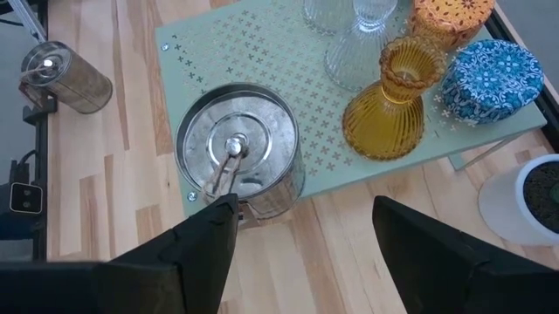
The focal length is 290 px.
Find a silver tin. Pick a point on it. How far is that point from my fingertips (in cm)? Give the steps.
Where the fingertips would meet: at (307, 206), depth ≈ 10.9 cm
Silver tin: at (71, 78), depth ≈ 40.3 cm
Ahead = object depth − fingertip depth = 40.3 − 10.9 = 29.4 cm
Right of the fingertips ≈ -30.9 cm
Down from the fingertips ≈ -13.3 cm
Straight-line distance = √(ahead² + right² + down²) = √(29.4² + (-30.9)² + (-13.3)²) = 44.7 cm
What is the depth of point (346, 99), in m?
0.263
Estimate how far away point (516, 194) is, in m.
0.294
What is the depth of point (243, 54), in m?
0.287
